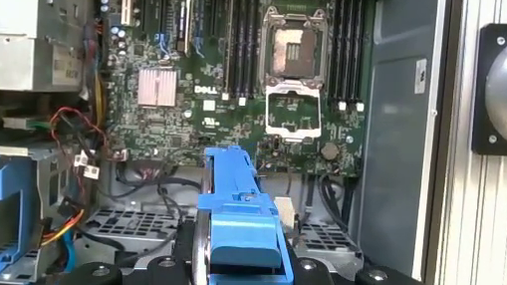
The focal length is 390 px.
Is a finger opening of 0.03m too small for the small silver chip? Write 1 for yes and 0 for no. 1
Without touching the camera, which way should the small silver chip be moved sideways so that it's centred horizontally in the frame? right
